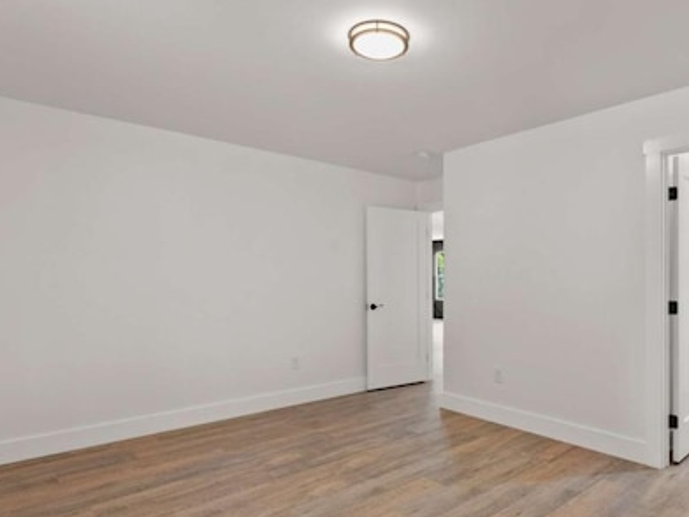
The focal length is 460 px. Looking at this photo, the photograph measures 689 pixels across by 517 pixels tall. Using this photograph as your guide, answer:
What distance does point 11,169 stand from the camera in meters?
3.65

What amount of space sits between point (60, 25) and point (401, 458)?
3.14 meters

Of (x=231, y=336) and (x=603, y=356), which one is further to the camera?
(x=231, y=336)

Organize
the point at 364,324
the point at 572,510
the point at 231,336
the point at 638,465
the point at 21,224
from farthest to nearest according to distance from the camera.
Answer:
the point at 364,324, the point at 231,336, the point at 21,224, the point at 638,465, the point at 572,510

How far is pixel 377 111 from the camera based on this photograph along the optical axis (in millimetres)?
3513

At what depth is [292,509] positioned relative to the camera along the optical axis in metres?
2.55

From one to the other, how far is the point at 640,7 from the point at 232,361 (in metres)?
4.01

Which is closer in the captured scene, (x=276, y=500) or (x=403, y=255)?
(x=276, y=500)

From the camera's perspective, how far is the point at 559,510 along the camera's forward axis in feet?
7.55

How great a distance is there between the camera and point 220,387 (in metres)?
4.40

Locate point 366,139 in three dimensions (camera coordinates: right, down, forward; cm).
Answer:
(23, -104, 424)

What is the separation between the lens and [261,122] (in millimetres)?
3913

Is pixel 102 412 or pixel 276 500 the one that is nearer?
pixel 276 500

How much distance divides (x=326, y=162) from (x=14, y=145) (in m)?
2.58

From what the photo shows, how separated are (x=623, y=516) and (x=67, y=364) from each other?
3879 millimetres

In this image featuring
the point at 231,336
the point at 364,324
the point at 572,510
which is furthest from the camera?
the point at 364,324

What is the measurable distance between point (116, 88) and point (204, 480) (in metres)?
2.60

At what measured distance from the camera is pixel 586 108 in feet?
10.5

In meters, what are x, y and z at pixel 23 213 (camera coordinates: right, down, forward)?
(-2.22, -0.29, 3.67)

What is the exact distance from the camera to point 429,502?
2.50 m

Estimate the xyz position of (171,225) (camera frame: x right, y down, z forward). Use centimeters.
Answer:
(-144, -26, 426)

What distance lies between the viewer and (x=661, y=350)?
280 centimetres

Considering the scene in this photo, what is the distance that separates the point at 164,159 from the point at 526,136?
3055 mm
